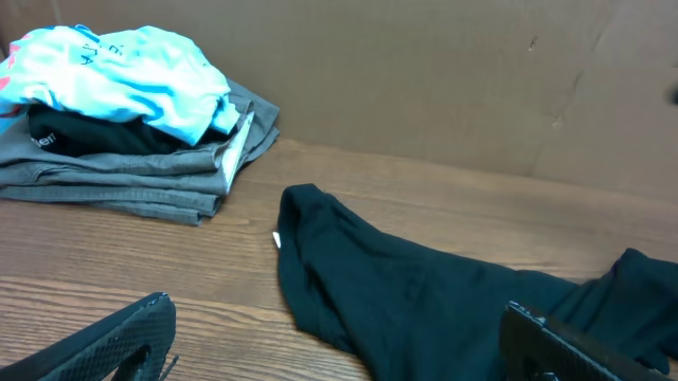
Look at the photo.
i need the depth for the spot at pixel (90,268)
302 mm

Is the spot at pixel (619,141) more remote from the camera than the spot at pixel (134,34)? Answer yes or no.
Yes

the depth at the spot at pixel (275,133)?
580 mm

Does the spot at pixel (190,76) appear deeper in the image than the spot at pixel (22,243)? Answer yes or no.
Yes

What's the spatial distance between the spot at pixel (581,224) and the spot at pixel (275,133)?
498 mm

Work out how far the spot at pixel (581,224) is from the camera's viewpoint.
514 mm

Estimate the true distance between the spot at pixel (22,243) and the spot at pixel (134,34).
295 mm

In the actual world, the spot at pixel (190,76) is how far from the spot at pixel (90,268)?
241 mm

